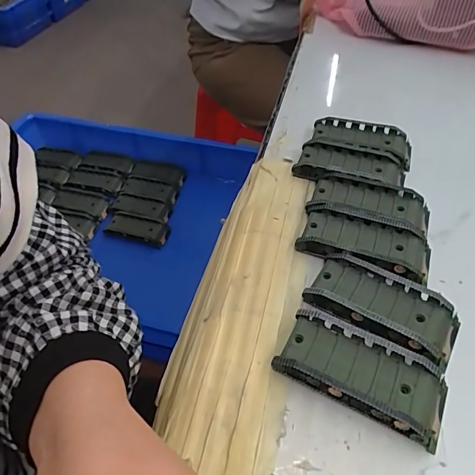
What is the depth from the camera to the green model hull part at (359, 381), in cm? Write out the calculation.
Opposite edges: (289, 336), (442, 417)
Actual size parallel to the image plane ≈ 10.3 cm
Apparent size = √((442 − 289)² + (417 − 336)²) = 173 px
Focal length ≈ 410 px
Depth = focal length × actual size / apparent size = 410 × 10.3 / 173 = 24.4 cm
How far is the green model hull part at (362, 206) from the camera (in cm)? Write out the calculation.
Opposite edges: (314, 189), (429, 217)
Actual size parallel to the image plane ≈ 9.9 cm
Apparent size = √((429 − 314)² + (217 − 189)²) = 118 px
Depth = focal length × actual size / apparent size = 410 × 9.9 / 118 = 34.4 cm
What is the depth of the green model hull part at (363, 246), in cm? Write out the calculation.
Opposite edges: (303, 229), (429, 262)
Actual size parallel to the image plane ≈ 10.0 cm
Apparent size = √((429 − 303)² + (262 − 229)²) = 130 px
Depth = focal length × actual size / apparent size = 410 × 10.0 / 130 = 31.5 cm
